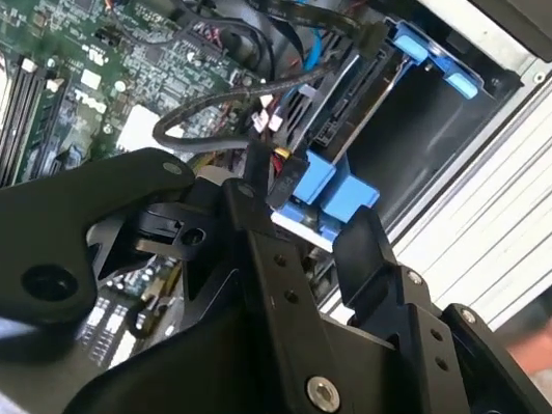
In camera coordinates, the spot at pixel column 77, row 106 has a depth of 34.9cm.
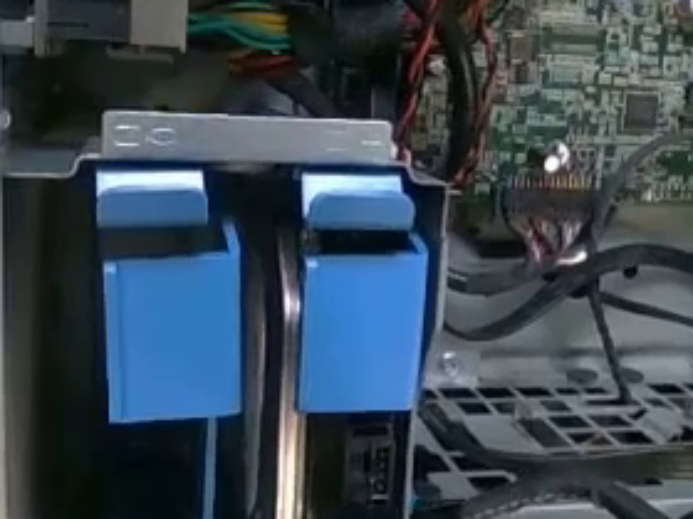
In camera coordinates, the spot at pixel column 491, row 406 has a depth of 29.6cm.
